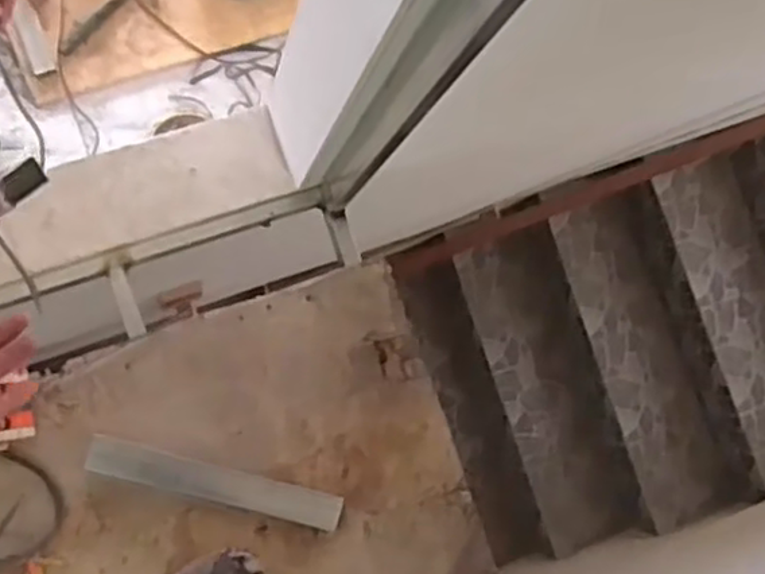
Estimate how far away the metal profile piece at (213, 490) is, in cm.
121.2
